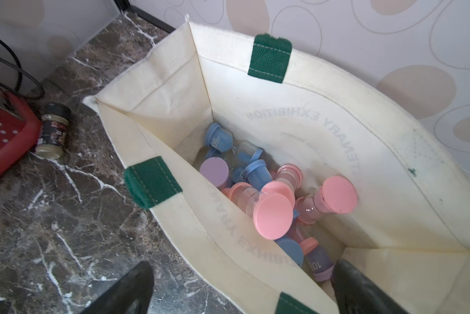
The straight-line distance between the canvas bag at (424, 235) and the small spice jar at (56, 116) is 61.0 cm.
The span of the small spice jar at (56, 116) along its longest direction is 11.1 cm.
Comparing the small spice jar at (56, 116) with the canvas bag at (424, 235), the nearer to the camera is the canvas bag.
